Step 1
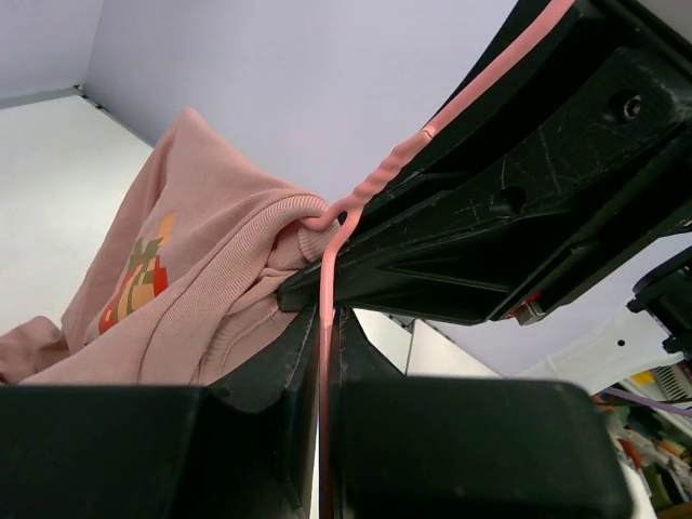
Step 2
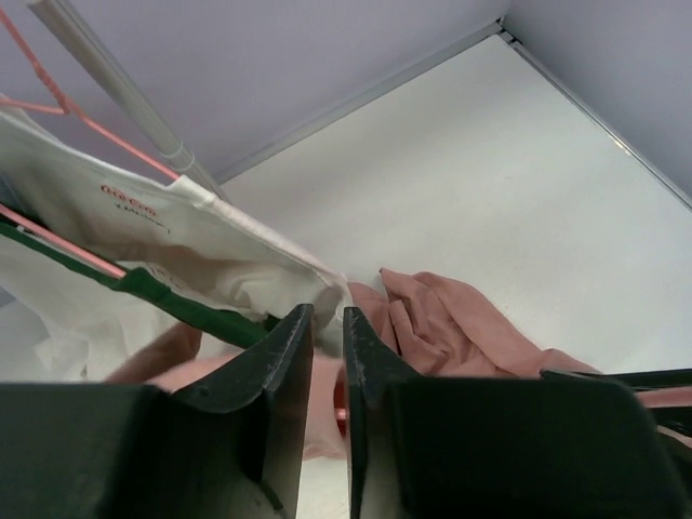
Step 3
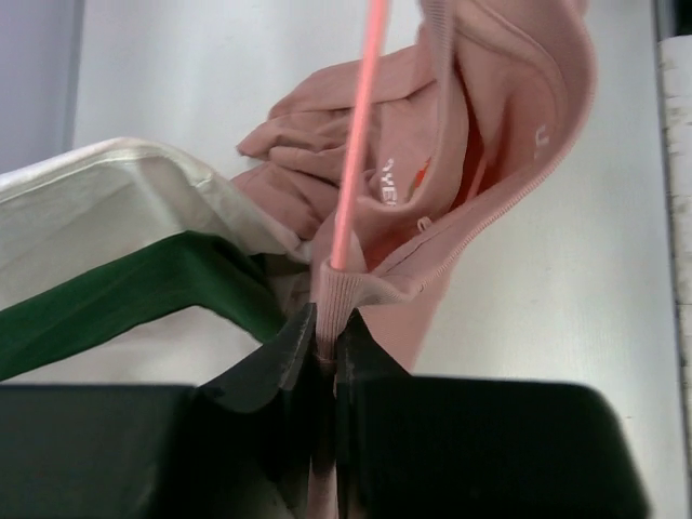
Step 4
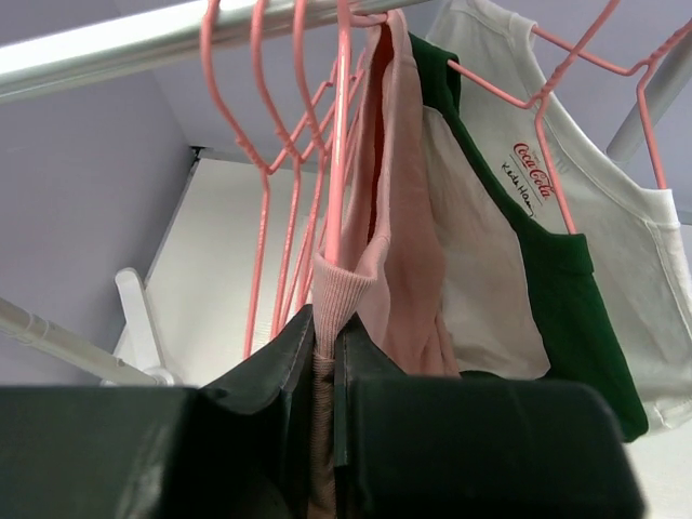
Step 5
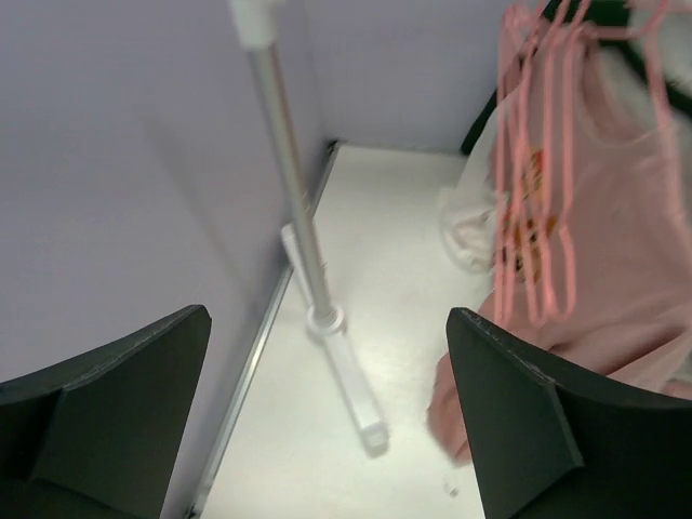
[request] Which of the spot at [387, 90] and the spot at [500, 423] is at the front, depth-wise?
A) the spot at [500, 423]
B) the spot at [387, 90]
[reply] A) the spot at [500, 423]
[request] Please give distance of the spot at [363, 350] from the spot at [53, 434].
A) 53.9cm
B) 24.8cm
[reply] A) 53.9cm
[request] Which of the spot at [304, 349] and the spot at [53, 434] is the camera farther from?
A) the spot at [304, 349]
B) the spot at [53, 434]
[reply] A) the spot at [304, 349]
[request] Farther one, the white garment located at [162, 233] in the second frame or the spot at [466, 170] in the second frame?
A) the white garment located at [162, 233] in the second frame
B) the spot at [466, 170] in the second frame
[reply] B) the spot at [466, 170] in the second frame
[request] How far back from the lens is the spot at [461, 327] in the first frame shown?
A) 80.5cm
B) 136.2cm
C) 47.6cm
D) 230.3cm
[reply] A) 80.5cm
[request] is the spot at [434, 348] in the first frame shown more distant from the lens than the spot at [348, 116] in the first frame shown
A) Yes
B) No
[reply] A) Yes
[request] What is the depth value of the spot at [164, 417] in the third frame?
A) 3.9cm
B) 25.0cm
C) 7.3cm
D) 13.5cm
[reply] A) 3.9cm
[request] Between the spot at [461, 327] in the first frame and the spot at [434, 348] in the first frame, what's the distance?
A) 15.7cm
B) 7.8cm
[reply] B) 7.8cm
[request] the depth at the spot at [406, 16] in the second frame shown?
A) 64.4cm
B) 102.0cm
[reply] A) 64.4cm
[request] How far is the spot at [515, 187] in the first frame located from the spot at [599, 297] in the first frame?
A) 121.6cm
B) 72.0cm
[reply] B) 72.0cm
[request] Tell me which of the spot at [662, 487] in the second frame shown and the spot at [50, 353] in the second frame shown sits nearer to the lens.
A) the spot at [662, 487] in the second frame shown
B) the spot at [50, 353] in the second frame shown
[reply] A) the spot at [662, 487] in the second frame shown
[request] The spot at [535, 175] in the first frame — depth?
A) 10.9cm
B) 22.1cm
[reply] A) 10.9cm
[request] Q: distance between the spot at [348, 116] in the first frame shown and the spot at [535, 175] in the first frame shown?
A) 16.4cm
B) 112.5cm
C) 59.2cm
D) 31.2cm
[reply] C) 59.2cm
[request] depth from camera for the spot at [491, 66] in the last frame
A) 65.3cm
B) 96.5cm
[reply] A) 65.3cm
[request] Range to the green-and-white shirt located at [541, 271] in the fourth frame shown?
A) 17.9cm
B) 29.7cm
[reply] B) 29.7cm
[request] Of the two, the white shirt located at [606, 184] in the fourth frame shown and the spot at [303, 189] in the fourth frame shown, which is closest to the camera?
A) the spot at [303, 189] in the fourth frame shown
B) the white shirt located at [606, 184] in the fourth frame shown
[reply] B) the white shirt located at [606, 184] in the fourth frame shown
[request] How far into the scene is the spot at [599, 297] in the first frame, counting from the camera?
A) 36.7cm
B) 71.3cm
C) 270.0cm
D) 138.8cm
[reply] B) 71.3cm
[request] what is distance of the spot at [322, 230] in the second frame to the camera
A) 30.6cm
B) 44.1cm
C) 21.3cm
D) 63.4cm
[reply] D) 63.4cm
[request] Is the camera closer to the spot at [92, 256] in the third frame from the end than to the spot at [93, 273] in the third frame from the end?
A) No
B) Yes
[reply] A) No
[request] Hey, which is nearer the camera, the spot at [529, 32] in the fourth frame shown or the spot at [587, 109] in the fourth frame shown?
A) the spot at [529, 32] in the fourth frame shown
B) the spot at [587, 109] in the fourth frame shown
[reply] A) the spot at [529, 32] in the fourth frame shown
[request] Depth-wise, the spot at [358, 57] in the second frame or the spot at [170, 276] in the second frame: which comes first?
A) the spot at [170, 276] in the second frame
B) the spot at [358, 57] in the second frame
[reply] A) the spot at [170, 276] in the second frame
